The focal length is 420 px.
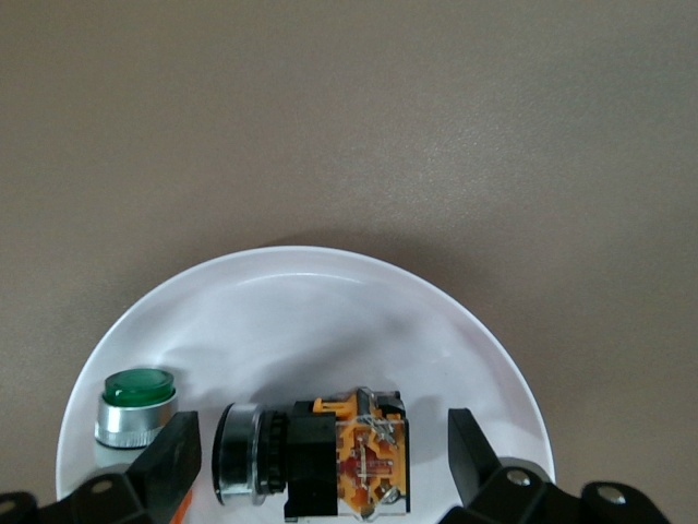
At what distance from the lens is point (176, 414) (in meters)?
0.146

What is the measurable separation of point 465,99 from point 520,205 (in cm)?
4.6

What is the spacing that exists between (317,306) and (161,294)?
0.059 meters

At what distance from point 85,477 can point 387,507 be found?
0.111 meters

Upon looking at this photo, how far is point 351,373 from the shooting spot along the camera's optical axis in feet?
0.555

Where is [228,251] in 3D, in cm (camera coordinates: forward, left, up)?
(17.1, 5.0, 0.5)

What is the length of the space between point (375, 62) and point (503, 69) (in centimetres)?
4.9

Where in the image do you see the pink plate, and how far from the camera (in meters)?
[327, 290], 0.164 meters

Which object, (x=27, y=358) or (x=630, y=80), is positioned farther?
(x=27, y=358)

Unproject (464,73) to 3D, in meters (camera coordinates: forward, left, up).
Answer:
(0.161, -0.043, 0.073)

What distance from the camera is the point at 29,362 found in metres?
0.178

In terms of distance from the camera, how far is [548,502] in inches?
3.87

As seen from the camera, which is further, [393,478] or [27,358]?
[27,358]

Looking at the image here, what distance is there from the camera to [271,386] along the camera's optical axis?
0.561ft

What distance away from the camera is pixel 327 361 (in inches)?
6.65

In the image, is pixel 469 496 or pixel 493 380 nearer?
pixel 469 496

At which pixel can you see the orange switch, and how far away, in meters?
(327,459), 0.144 meters

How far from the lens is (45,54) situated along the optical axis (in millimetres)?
167

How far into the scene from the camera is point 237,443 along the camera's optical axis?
14.5cm
